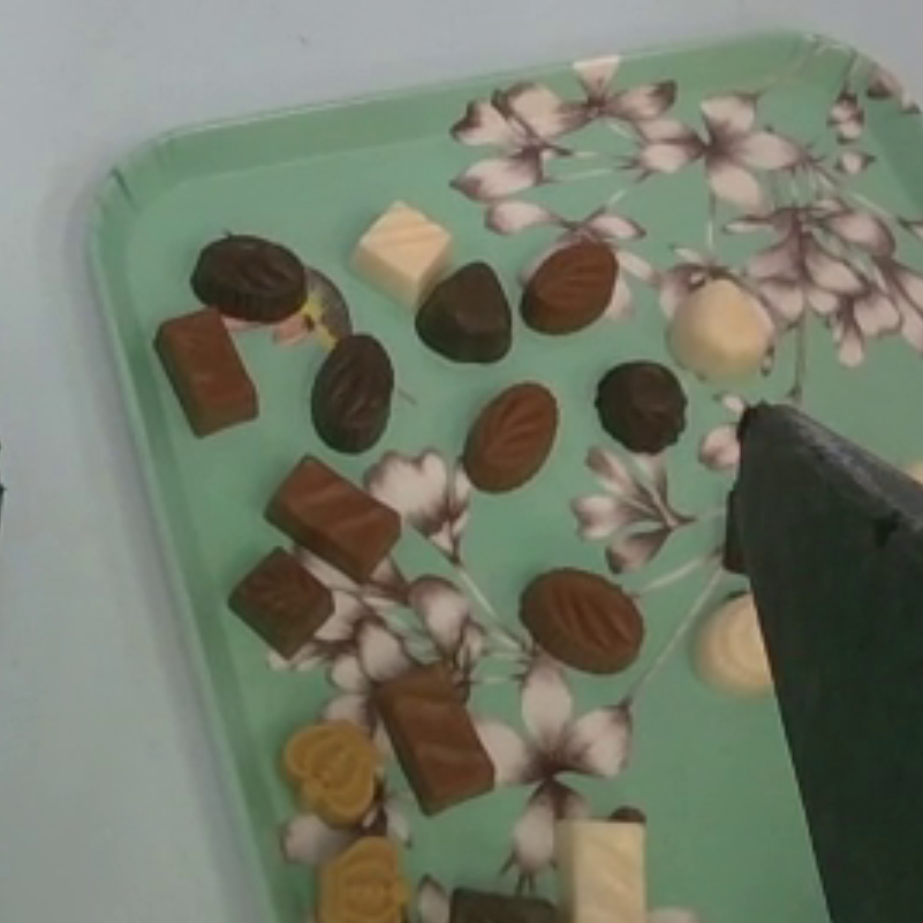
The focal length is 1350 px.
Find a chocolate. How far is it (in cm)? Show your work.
Pixel: (319, 509)
Endpoints: (281, 484), (387, 555)
Size in the image = √((387 − 281)² + (555 − 484)²) = 128 px
Physical size ≈ 3.6 cm
Distance = focal length × physical size / size in the image = 1350 × 3.6 / 128 = 38.0 cm
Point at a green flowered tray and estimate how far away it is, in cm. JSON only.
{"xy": [772, 164], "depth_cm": 49.3}
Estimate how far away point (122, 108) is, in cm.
46.4
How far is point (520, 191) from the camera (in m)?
0.467
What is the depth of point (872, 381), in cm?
44.7
